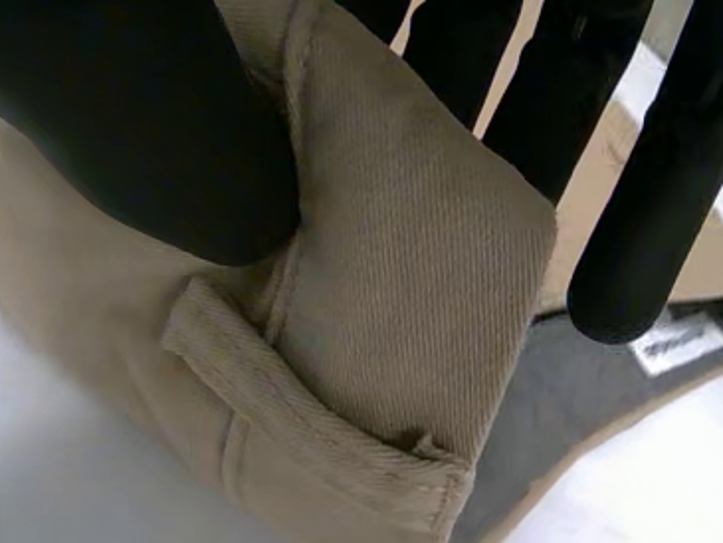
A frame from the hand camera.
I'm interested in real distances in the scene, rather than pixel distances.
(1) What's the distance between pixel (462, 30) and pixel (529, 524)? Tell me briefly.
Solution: It comes to 5.1 in.
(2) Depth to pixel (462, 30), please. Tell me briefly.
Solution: It's about 5.4 in away.
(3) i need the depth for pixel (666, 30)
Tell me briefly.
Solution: Pixel (666, 30) sits about 24.9 in away.
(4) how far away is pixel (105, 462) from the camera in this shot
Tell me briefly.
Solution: That's 6.1 in.
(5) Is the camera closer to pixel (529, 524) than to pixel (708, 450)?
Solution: yes
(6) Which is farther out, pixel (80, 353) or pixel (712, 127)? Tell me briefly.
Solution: Pixel (80, 353), by depth.
